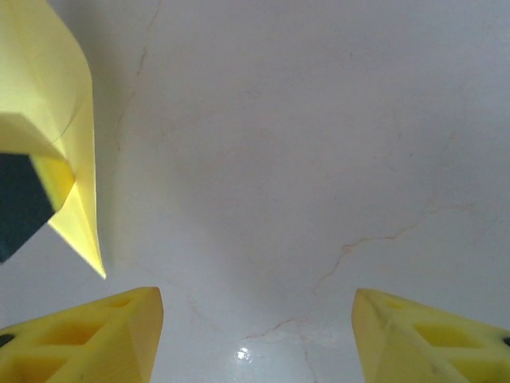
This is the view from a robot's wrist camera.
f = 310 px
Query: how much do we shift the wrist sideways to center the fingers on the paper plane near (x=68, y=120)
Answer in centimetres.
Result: left 13.6 centimetres
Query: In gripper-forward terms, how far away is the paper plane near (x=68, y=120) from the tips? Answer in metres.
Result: around 0.152 metres
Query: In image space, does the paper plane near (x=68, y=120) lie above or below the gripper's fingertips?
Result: above
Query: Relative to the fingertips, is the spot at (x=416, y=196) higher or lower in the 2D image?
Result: higher
